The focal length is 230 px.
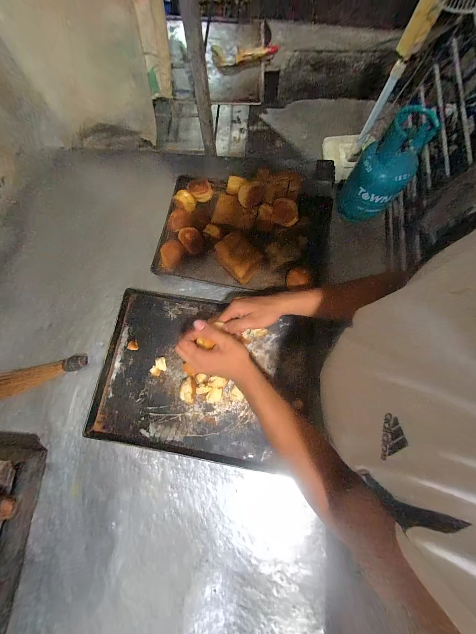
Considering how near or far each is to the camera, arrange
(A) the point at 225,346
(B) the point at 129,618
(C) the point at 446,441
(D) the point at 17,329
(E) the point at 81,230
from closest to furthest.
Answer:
(C) the point at 446,441 → (A) the point at 225,346 → (B) the point at 129,618 → (D) the point at 17,329 → (E) the point at 81,230

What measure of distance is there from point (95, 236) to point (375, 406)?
3.402 ft

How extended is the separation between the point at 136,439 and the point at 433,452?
52.8 centimetres

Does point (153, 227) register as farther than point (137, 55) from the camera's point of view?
Yes

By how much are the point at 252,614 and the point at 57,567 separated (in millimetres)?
405

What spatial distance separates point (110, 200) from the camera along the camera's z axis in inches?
33.16

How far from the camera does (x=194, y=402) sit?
53.1cm

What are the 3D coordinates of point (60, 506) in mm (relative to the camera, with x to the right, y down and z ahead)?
(-378, 402, 491)

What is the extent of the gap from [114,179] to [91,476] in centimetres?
88.2

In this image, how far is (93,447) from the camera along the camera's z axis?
51.4 centimetres

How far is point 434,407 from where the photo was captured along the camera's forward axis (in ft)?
0.551

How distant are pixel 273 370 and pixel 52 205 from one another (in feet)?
2.919

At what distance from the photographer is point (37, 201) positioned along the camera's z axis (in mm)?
745

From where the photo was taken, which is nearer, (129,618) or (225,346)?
(225,346)

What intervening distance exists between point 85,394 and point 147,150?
0.714 meters

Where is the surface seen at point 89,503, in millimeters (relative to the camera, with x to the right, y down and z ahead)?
(-316, 398, 494)

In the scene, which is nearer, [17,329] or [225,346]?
[225,346]

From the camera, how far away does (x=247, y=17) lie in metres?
0.602

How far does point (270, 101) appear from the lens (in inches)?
23.89

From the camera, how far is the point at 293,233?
54.7 cm

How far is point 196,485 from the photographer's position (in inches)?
19.60

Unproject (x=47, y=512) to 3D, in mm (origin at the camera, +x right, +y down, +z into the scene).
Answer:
(-403, 413, 490)

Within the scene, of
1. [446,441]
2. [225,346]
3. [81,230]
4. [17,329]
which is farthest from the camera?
[81,230]
